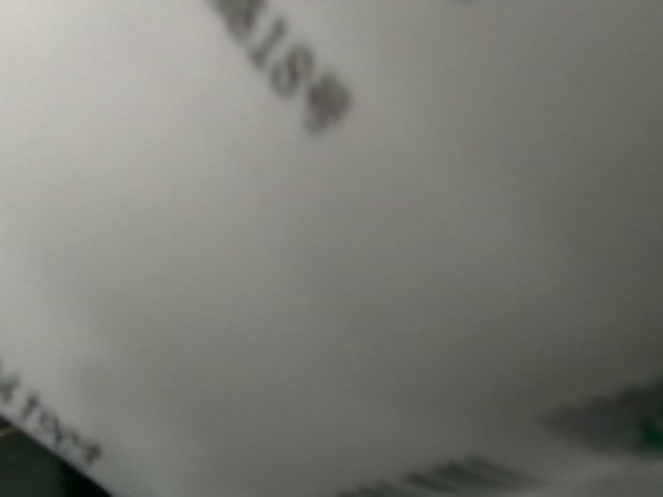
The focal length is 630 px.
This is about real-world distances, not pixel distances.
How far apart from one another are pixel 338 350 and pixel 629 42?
28 mm

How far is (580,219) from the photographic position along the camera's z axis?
0.041 metres

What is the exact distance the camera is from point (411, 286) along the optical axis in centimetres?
4.5

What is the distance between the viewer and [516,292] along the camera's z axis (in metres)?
0.044

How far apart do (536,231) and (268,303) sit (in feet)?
0.066

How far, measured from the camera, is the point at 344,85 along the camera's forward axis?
0.139 ft

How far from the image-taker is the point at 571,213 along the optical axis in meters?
0.041

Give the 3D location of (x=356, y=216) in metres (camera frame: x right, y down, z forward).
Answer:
(0.002, -0.002, 0.045)

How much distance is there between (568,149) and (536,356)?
0.048 ft

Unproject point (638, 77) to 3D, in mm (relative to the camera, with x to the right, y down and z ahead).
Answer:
(18, -10, 38)

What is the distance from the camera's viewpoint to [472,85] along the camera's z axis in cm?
4.0

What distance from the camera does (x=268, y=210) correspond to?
1.83 inches

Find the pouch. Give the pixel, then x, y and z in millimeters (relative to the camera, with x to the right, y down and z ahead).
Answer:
(373, 216), at (3, -2, 44)

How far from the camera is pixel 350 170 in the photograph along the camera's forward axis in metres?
0.044
